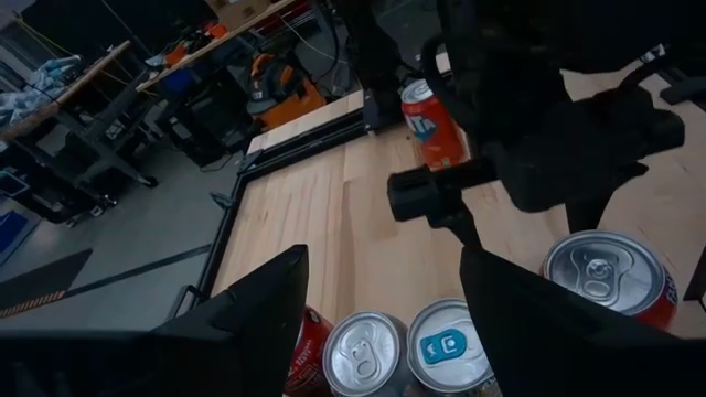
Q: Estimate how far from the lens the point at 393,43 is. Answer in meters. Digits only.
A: 0.585
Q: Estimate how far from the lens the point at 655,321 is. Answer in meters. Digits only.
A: 0.184
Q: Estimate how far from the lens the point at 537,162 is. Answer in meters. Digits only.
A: 0.177
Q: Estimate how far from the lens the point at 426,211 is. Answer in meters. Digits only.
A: 0.237
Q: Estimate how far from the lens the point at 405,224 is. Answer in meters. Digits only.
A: 0.502
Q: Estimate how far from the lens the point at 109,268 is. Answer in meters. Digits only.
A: 2.717
